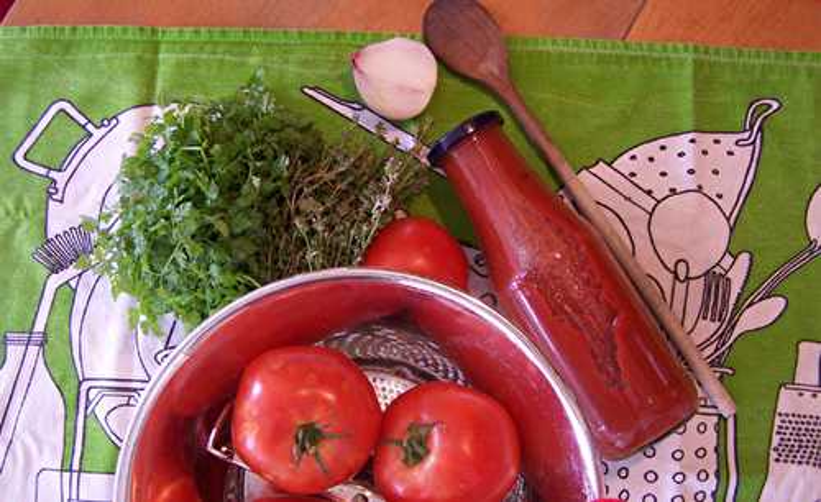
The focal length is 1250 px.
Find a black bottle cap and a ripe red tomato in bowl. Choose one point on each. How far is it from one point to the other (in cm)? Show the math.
Black bottle cap: pixel (462, 133), depth ≈ 75.5 cm
Ripe red tomato in bowl: pixel (304, 419), depth ≈ 64.9 cm
Difference across the image ≈ 18.0 cm
Depth difference = 75.5 − 64.9 = 10.6 cm
Straight-line distance = √(difference across the image² + depth difference²) = √(18.0² + 10.6²) = 20.9 cm
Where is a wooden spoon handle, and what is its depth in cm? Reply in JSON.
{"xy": [619, 250], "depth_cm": 79.6}
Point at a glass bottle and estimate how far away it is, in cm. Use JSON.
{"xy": [567, 292], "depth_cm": 75.8}
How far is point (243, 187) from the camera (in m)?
0.73
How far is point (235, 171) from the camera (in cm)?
73.4
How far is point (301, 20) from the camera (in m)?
0.83
